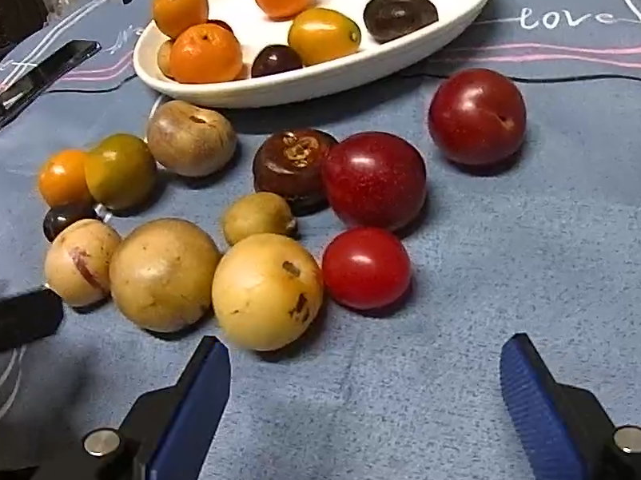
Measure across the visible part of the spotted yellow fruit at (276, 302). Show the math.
True size ≈ 3.6 cm
Opposite edges: (230, 248), (303, 335)
Size in the image = √((303 - 230)² + (335 - 248)²) = 114 px
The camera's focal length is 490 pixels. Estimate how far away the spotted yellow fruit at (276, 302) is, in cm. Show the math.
Distance = focal length × true size / size in the image = 490 × 3.6 / 114 = 15.5 cm
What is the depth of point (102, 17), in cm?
49.5
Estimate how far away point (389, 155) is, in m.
0.17
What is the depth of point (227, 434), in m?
0.14
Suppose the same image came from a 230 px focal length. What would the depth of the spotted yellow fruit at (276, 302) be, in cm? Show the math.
Distance = focal length × true size / size in the image = 230 × 3.6 / 114 = 7.3 cm
